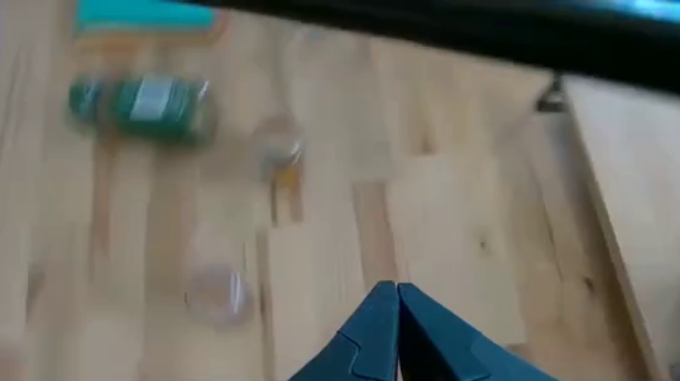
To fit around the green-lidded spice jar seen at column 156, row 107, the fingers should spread fifty millimetres.
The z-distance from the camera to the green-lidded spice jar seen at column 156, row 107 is three hundred twenty-six millimetres.
